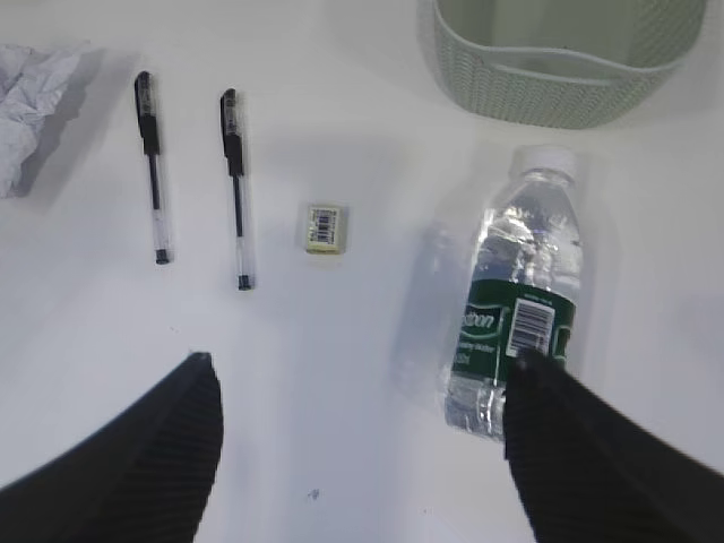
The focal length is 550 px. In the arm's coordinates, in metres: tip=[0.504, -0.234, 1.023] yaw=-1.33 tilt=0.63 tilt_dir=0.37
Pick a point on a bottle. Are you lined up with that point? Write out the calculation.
Bottle: pixel (528, 263)
Where the gripper would land if it went straight down: (388, 364)
Offset right in the picture ≈ 0.080 m
Offset up in the picture ≈ 0.054 m
Picture right, in the arm's axes = (cos(yaw), sin(yaw)) = (cos(-1.33), sin(-1.33)) = (0.238, -0.971)
Picture up, in the arm's axes = (-sin(yaw), cos(yaw)) = (0.971, 0.238)
Move = offset right × picture right + offset up × picture up = 0.080 × (0.238, -0.971) + 0.054 × (0.971, 0.238) = (0.071, -0.065) m
Goal = tip + move = (0.504, -0.234) + (0.071, -0.065) = (0.575, -0.299) m
Length of the move = √(0.071² + (-0.065)²) = 0.096 m
Lined up (within 0.02 m)? 0.096 ≥ 0.02, so no
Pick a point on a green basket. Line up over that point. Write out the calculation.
Green basket: pixel (544, 62)
Where the gripper would land if it went straight down: (388, 364)
Offset right in the picture ≈ 0.090 m
Offset up in the picture ≈ 0.159 m
Picture right, in the arm's axes = (cos(yaw), sin(yaw)) = (cos(-1.33), sin(-1.33)) = (0.238, -0.971)
Picture up, in the arm's axes = (-sin(yaw), cos(yaw)) = (0.971, 0.238)
Move = offset right × picture right + offset up × picture up = 0.090 × (0.238, -0.971) + 0.159 × (0.971, 0.238) = (0.176, -0.050) m
Goal = tip + move = (0.504, -0.234) + (0.176, -0.050) = (0.680, -0.284) m
Length of the move = √(0.176² + (-0.050)²) = 0.183 m
Lined up before moving (within 0.02 m)? 0.183 ≥ 0.02, so no
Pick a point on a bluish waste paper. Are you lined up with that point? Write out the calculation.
Bluish waste paper: pixel (34, 78)
Where the gripper would land if it went straight down: (388, 364)
Offset right in the picture ≈ -0.243 m
Offset up in the picture ≈ 0.200 m
Picture right, in the arm's axes = (cos(yaw), sin(yaw)) = (cos(-1.33), sin(-1.33)) = (0.238, -0.971)
Picture up, in the arm's axes = (-sin(yaw), cos(yaw)) = (0.971, 0.238)
Move = offset right × picture right + offset up × picture up = -0.243 × (0.238, -0.971) + 0.200 × (0.971, 0.238) = (0.136, 0.284) m
Goal = tip + move = (0.504, -0.234) + (0.136, 0.284) = (0.640, 0.050) m
Length of the move = √(0.136² + 0.284²) = 0.315 m
Lined up (within 0.02 m)? 0.315 ≥ 0.02, so no
